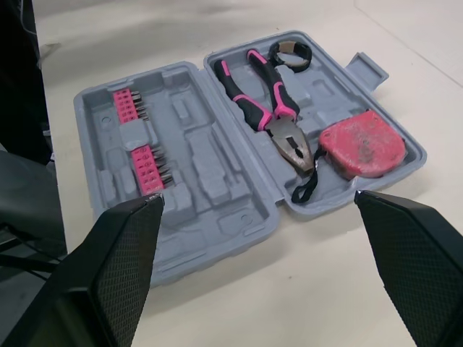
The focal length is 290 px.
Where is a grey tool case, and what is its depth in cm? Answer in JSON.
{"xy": [232, 177], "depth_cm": 22.1}
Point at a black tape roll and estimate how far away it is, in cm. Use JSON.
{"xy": [290, 47], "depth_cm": 30.8}
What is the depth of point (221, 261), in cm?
20.0
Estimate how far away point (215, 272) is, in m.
0.194
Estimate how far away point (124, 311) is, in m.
0.068
